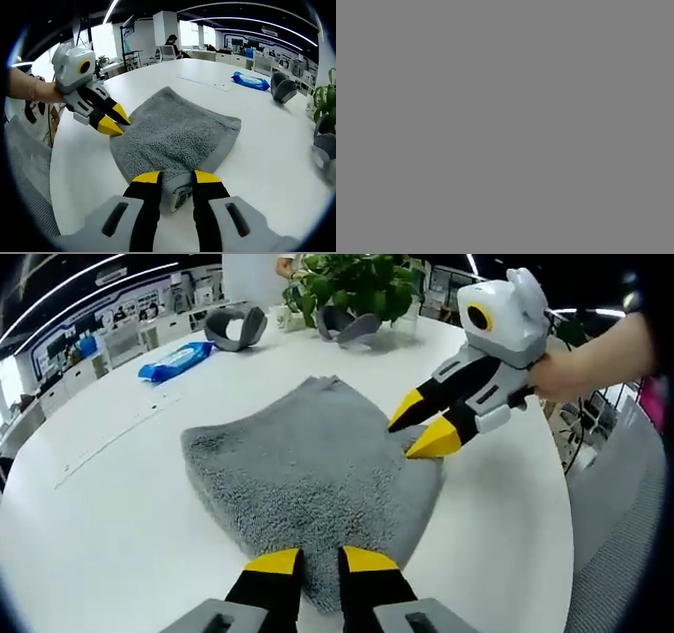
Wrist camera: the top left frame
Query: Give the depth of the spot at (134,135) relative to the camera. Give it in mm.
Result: Around 168 millimeters.
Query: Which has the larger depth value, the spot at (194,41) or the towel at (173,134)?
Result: The spot at (194,41) is the farther one.
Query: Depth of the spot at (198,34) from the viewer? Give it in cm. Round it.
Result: The depth is 446 centimeters.
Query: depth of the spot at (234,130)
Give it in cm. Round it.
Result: About 15 centimeters.
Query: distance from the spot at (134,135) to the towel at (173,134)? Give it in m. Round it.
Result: They're about 0.06 meters apart.
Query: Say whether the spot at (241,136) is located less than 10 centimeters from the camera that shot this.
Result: Nope
